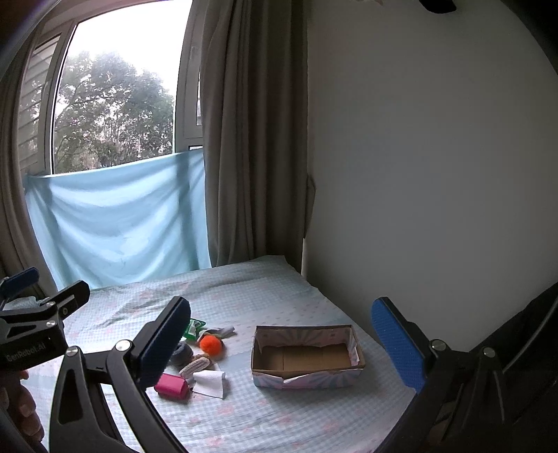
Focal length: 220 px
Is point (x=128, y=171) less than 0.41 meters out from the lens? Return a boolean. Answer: false
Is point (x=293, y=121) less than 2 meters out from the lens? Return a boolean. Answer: true
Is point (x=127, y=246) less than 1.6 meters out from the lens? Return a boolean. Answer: true
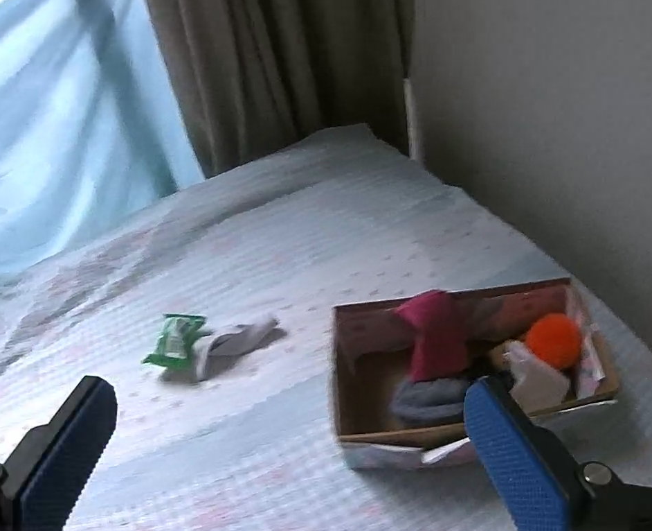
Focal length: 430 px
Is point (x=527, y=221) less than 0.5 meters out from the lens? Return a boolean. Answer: false
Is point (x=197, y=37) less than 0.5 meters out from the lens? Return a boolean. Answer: false
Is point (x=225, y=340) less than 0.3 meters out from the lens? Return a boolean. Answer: false
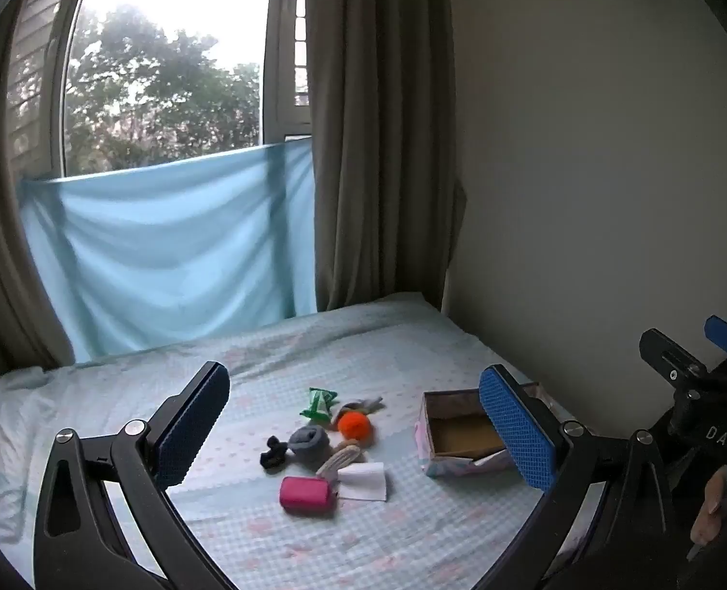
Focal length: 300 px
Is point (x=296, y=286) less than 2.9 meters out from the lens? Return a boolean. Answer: true
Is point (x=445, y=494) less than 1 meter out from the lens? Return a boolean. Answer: true
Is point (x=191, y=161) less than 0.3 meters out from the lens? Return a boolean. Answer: false
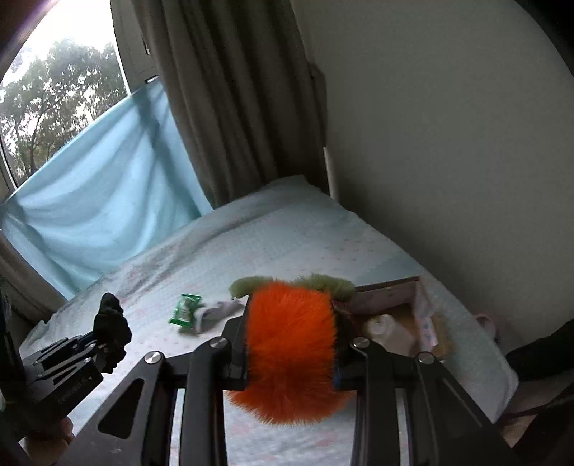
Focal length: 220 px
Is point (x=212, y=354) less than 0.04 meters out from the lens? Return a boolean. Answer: false
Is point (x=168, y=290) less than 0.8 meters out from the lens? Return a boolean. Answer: true
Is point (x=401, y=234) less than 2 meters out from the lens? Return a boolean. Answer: true
